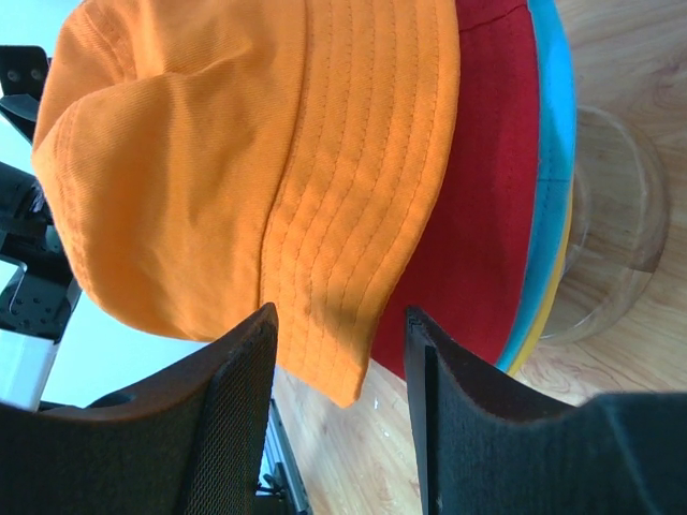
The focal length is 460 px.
Which is horizontally closer to the left edge of the image, the orange hat or the brim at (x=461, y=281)? Answer in JSON.
Answer: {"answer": "the orange hat"}
From the camera's view, is it untrue that the orange hat is not to the right of the brim? Answer in JSON.
Answer: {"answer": "no"}
